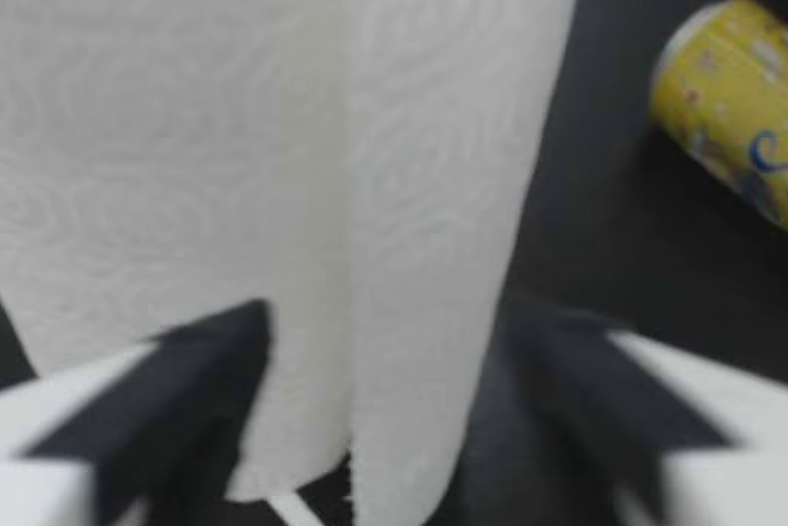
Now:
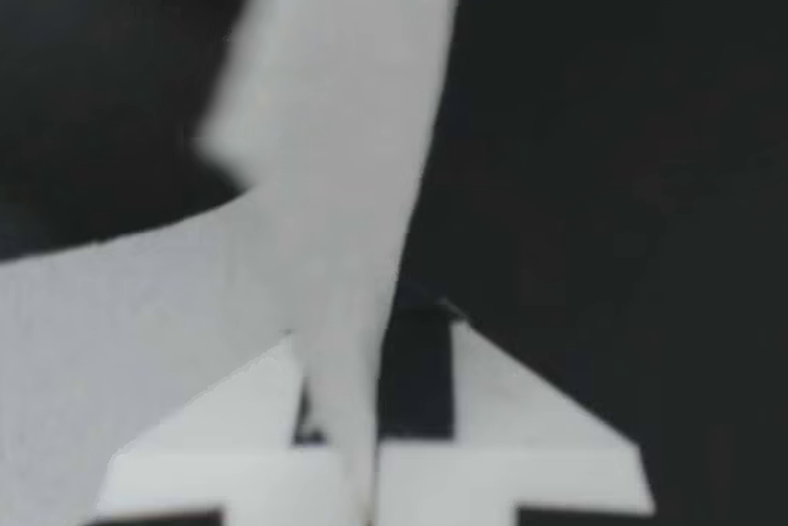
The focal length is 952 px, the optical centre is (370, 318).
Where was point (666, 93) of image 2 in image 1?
out of view
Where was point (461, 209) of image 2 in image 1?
out of view
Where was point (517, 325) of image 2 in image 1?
out of view
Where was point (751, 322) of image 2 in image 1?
out of view
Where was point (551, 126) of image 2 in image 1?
out of view
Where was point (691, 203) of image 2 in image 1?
out of view
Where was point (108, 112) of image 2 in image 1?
[666, 310]
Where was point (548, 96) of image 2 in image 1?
out of view
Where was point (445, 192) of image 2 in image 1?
out of view
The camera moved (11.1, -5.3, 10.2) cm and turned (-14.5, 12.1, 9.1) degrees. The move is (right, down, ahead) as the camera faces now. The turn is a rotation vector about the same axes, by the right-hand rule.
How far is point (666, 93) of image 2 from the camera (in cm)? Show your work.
Same point in image 1: out of view, so can't triangulate
Estimated depth ≈ 33.2 cm
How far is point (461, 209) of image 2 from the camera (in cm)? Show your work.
Same point in image 1: out of view, so can't triangulate
Estimated depth ≈ 30.1 cm
